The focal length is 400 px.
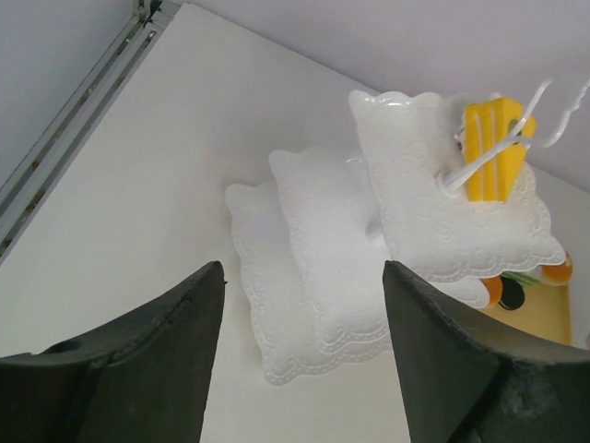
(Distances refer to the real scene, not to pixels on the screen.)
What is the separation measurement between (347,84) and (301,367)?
0.451 meters

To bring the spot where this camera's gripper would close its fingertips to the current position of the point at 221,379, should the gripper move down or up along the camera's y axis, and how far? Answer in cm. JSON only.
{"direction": "down", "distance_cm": 15.4}

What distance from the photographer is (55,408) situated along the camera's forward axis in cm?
5.4

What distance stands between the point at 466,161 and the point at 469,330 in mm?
238

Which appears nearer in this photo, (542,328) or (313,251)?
(313,251)

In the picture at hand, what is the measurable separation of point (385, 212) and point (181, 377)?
191 millimetres

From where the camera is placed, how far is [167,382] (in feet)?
0.291

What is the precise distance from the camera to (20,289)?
0.416 meters

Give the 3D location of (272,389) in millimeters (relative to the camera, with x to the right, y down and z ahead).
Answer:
(-25, 187, 442)

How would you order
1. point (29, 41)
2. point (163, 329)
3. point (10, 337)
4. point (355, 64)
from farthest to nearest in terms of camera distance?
point (355, 64) → point (29, 41) → point (10, 337) → point (163, 329)

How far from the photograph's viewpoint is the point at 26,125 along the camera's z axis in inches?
19.55

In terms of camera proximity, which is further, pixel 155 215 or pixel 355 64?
pixel 355 64

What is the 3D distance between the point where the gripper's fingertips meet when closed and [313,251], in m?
0.222

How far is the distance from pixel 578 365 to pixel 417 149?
0.270 m

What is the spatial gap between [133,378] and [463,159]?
0.289 m

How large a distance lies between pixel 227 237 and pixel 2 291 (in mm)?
237

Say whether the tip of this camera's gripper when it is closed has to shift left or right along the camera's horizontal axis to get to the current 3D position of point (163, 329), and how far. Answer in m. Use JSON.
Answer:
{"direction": "left", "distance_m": 0.032}

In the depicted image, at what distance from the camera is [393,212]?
267mm

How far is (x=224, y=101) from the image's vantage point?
574 mm

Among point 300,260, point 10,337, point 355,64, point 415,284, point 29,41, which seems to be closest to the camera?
point 415,284

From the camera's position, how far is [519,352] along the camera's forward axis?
0.065 m

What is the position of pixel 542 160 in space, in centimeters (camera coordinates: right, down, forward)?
(44.6, -11.1, 69.4)

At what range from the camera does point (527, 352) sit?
64 millimetres

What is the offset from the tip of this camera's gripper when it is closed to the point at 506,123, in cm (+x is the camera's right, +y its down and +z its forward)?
(14.2, -8.6, 11.7)

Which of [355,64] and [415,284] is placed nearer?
[415,284]

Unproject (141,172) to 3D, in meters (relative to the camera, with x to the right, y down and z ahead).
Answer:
(-0.191, -0.062, 0.500)

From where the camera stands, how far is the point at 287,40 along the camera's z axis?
2.094ft
